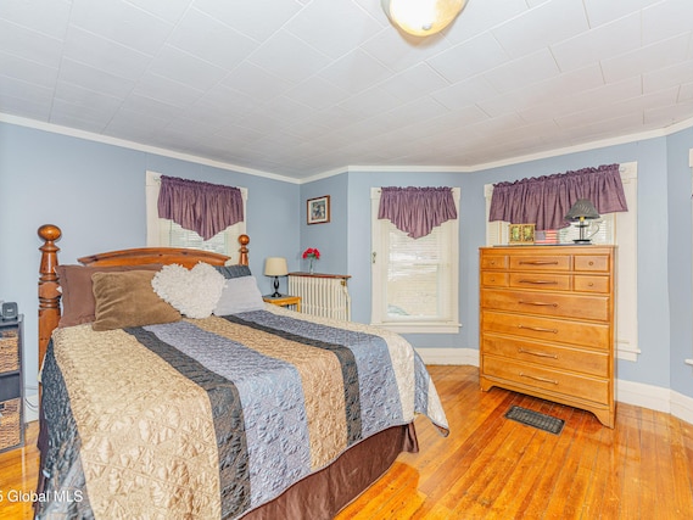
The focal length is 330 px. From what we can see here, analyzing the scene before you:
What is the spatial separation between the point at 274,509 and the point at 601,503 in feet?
5.28

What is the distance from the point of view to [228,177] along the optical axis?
3.74 m

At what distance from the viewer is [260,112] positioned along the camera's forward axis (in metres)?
2.43

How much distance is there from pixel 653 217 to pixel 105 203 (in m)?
4.61

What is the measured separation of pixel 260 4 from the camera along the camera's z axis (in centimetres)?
139

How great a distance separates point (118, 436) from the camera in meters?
1.01

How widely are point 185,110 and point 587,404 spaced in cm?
365

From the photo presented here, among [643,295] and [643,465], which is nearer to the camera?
[643,465]

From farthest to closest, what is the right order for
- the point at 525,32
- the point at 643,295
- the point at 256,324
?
1. the point at 643,295
2. the point at 256,324
3. the point at 525,32

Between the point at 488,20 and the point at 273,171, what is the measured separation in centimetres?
301

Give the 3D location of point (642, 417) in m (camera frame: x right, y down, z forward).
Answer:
(2.29, 1.22, 2.57)

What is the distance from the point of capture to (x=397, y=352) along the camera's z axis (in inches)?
76.6

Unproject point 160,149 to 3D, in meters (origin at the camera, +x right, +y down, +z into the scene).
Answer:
(-1.77, -1.05, 3.19)

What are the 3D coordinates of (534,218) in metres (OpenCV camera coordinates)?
(1.82, -0.40, 3.23)

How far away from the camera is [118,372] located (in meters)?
1.40

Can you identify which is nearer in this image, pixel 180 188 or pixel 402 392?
pixel 402 392

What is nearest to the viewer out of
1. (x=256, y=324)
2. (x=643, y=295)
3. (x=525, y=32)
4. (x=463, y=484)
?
(x=525, y=32)

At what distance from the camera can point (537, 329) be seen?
2.72 metres

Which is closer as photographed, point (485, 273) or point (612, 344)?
point (612, 344)

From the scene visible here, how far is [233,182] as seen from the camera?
3.79 metres

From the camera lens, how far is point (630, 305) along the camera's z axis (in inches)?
112

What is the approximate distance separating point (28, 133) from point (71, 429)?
8.54ft

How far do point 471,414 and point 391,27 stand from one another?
2.62m
